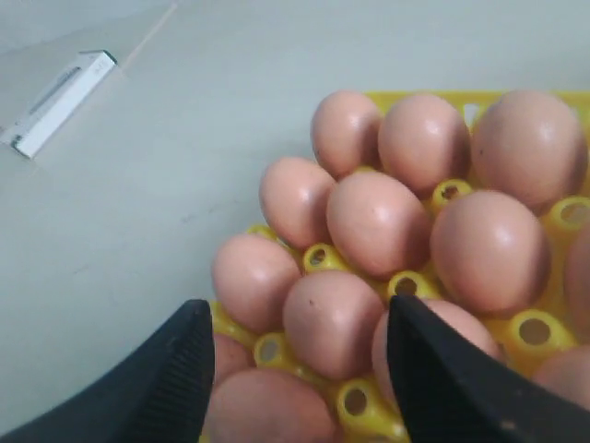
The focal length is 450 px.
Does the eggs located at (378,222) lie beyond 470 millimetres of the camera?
No
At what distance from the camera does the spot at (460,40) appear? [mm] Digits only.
339
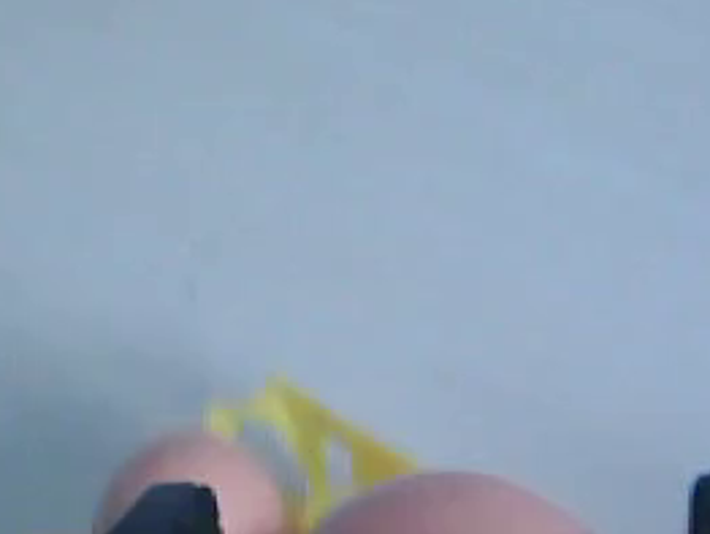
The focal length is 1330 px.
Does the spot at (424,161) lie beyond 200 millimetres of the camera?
Yes
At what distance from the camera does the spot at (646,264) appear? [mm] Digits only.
399
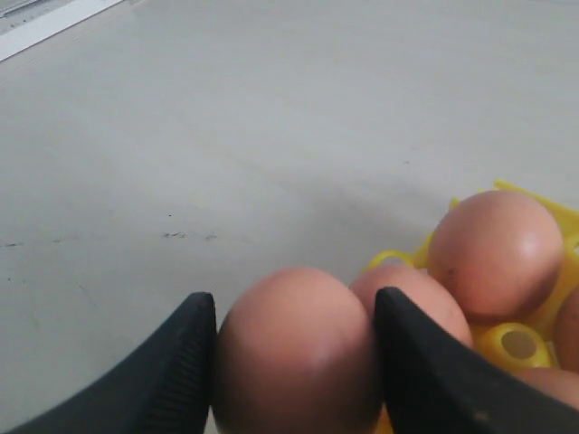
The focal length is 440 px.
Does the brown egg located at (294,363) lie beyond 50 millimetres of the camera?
Yes
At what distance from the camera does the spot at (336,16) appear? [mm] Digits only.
439
